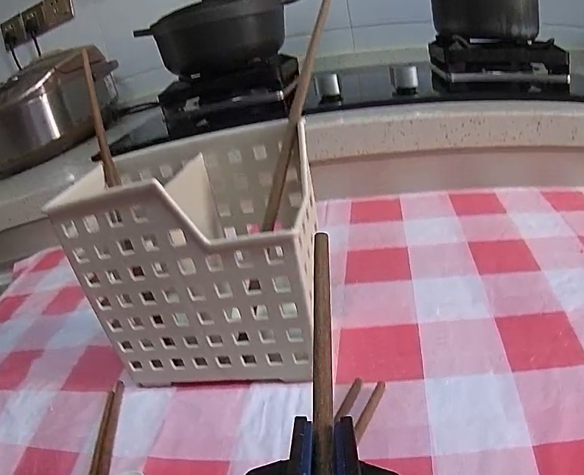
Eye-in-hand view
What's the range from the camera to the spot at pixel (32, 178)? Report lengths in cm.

70.7

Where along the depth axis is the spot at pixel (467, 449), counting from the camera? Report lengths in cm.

20.8

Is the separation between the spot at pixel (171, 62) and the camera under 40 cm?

No.

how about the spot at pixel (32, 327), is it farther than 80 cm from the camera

No.

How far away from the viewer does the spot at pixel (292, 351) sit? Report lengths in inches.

10.5

